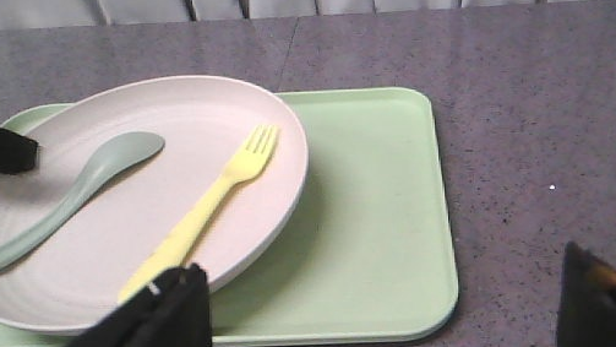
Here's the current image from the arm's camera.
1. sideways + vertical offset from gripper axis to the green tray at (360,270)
left by 10mm; down by 140mm
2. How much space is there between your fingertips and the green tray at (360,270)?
approximately 270mm
